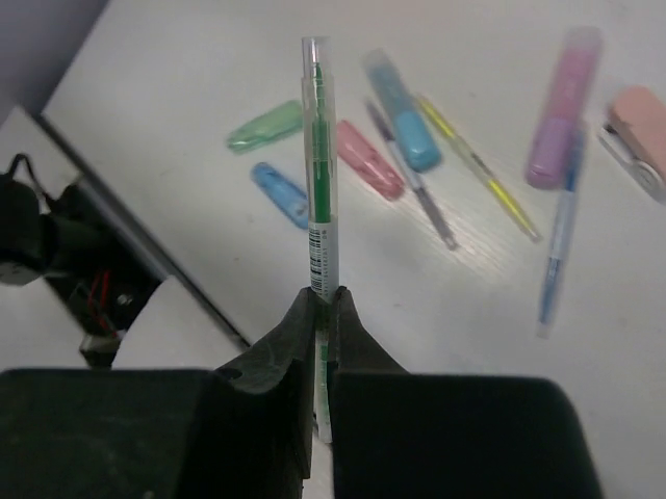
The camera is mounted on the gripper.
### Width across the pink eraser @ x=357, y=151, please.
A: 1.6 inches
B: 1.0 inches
B

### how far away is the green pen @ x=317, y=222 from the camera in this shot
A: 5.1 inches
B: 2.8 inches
A

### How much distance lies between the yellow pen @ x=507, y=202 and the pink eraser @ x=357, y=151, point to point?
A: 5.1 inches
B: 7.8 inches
A

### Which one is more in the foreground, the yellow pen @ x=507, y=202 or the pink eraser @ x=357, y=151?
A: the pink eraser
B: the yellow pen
B

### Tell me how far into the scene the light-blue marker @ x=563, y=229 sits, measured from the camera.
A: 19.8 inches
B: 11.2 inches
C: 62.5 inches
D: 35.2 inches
B

